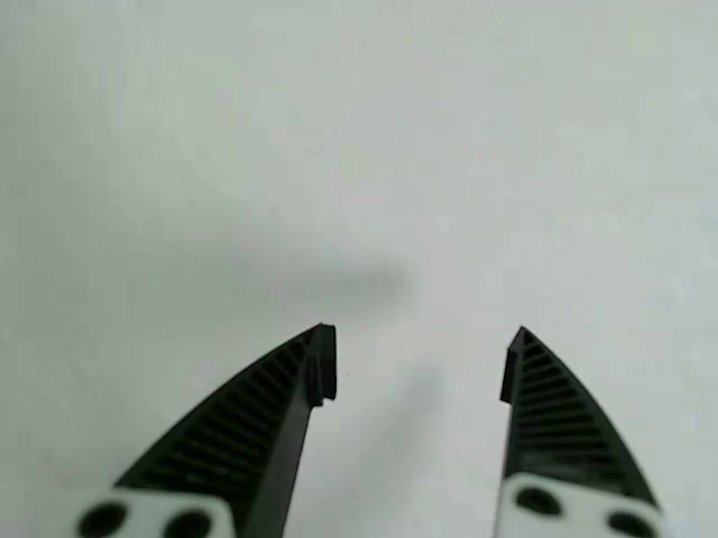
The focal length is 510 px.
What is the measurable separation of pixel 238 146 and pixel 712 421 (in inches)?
6.76

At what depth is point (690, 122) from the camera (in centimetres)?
14.3

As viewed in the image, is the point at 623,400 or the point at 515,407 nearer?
the point at 515,407

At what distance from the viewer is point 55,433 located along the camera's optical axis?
7.07 inches

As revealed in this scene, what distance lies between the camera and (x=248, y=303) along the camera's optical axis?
0.165 metres

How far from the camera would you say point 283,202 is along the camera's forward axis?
157mm

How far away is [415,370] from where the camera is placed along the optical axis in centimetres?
16.4

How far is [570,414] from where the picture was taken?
94 mm

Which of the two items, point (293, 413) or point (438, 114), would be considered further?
point (438, 114)

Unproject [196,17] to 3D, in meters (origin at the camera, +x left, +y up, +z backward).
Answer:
(0.047, 0.074, -0.149)

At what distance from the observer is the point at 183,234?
162 millimetres

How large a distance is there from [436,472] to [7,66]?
0.189m

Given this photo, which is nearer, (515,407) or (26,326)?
(515,407)

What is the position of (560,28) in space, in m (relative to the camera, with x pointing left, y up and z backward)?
(-0.056, 0.067, -0.141)

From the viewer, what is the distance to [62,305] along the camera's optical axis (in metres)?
0.170

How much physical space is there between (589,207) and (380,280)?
0.215 feet

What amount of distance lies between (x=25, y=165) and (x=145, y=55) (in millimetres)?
53

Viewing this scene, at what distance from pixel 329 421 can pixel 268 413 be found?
7.7 centimetres

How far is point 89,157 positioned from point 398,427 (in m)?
0.132

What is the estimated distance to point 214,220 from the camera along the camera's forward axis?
0.160 metres

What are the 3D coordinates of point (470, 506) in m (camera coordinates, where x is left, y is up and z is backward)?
(-0.038, -0.080, -0.172)
